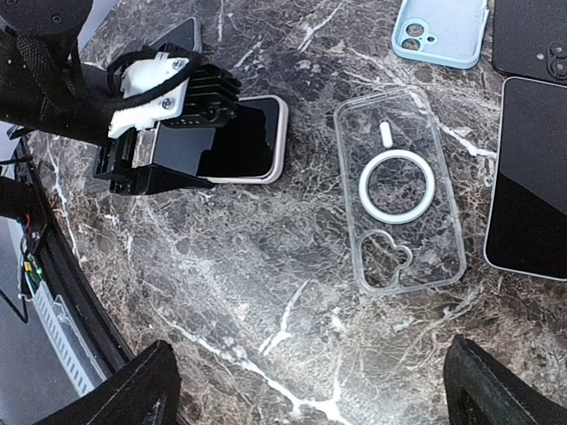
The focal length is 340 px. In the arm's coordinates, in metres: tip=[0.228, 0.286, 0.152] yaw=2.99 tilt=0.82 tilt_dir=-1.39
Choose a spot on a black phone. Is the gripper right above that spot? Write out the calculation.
Black phone: at (533, 38)
Spot straight below the gripper: (382, 324)
Gap right in the image ≈ 0.151 m
Gap up in the image ≈ 0.209 m
Image right, in the arm's axes = (cos(yaw), sin(yaw)) = (cos(2.99), sin(2.99)) = (-0.989, 0.151)
Image up, in the arm's axes = (-sin(yaw), cos(yaw)) = (-0.151, -0.989)
Move = gap right × image right + gap up × image up = 0.151 × (-0.989, 0.151) + 0.209 × (-0.151, -0.989) = (-0.181, -0.184) m
Goal = tip + move = (0.228, 0.286) + (-0.181, -0.184) = (0.047, 0.102) m
Distance to move = √((-0.181)² + (-0.184)²) = 0.258 m
Lined up (within 0.02 m)? 0.258 ≥ 0.02, so no
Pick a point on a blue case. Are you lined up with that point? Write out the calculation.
Blue case: at (442, 19)
Spot straight below the gripper: (382, 324)
Gap right in the image ≈ 0.076 m
Gap up in the image ≈ 0.243 m
Image right, in the arm's axes = (cos(yaw), sin(yaw)) = (cos(2.99), sin(2.99)) = (-0.989, 0.151)
Image up, in the arm's axes = (-sin(yaw), cos(yaw)) = (-0.151, -0.989)
Move = gap right × image right + gap up × image up = 0.076 × (-0.989, 0.151) + 0.243 × (-0.151, -0.989) = (-0.112, -0.229) m
Goal = tip + move = (0.228, 0.286) + (-0.112, -0.229) = (0.116, 0.057) m
Distance to move = √((-0.112)² + (-0.229)²) = 0.255 m
Lined up (within 0.02 m)? 0.255 ≥ 0.02, so no
